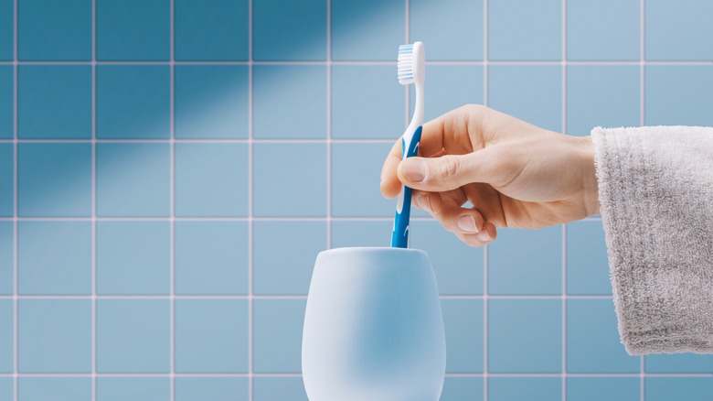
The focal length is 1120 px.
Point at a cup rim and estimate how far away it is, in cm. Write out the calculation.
Position in the image: (372, 250)
Opposite edges: (320, 252), (427, 254)
Size in the image = √((427 - 320)² + (254 - 252)²) = 107 px
True size ≈ 7.1 cm
Distance = focal length · true size / size in the image = 1120 · 7.1 / 107 = 74.3 cm
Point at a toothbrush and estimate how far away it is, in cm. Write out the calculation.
Position in the image: (411, 134)
Opposite edges: (400, 247), (415, 42)
Size in the image = √((415 - 400)² + (247 - 42)²) = 206 px
True size ≈ 15.2 cm
Distance = focal length · true size / size in the image = 1120 · 15.2 / 206 = 82.6 cm
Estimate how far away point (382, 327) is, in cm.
73.4
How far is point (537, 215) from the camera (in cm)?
106.2
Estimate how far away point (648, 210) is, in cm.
85.6
